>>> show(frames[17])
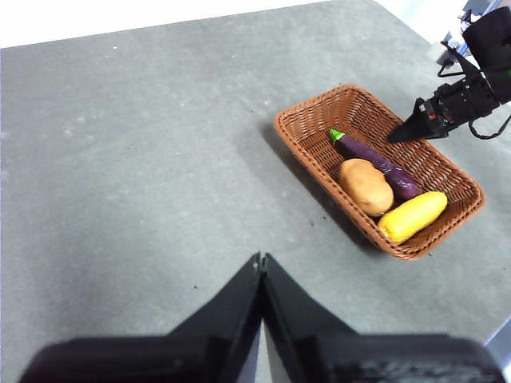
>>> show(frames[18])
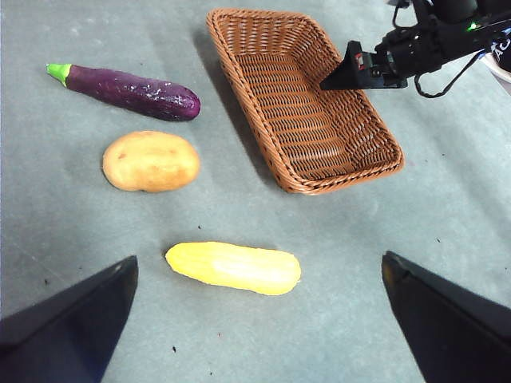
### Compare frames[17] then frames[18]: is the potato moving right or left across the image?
left

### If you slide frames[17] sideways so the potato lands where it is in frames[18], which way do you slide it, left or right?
left

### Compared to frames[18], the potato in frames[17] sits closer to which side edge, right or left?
right

